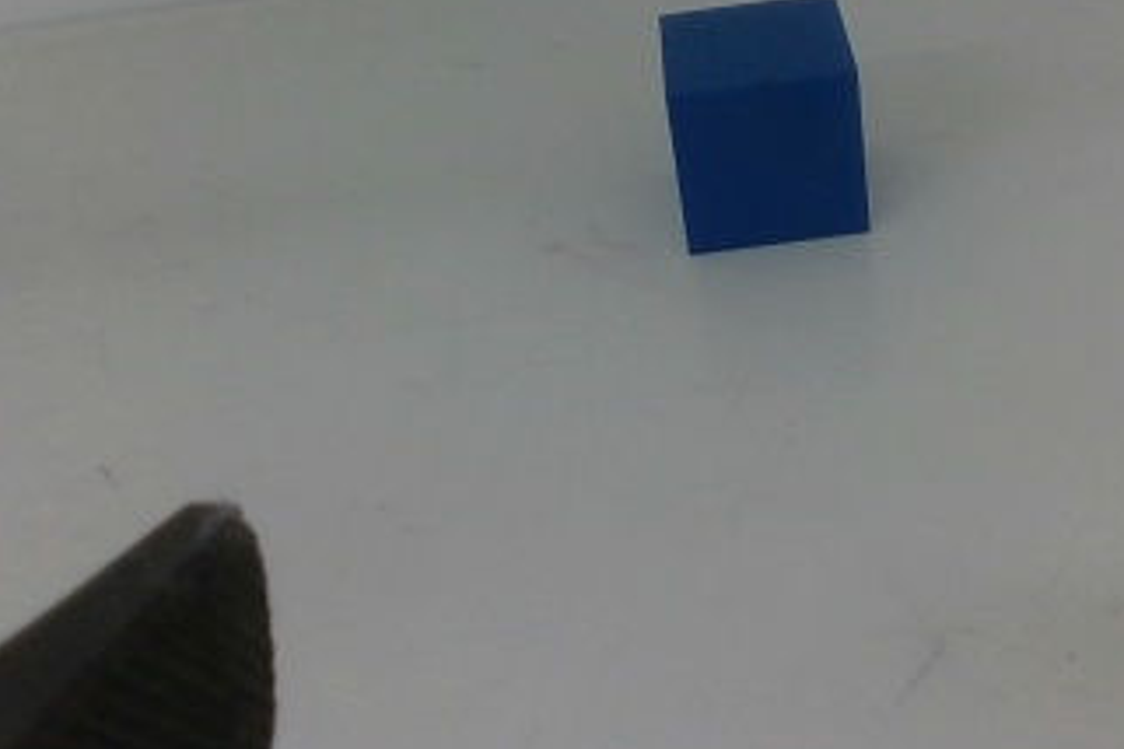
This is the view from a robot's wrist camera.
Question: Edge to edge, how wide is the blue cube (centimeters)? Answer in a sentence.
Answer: The blue cube is roughly 5.1 cm across.

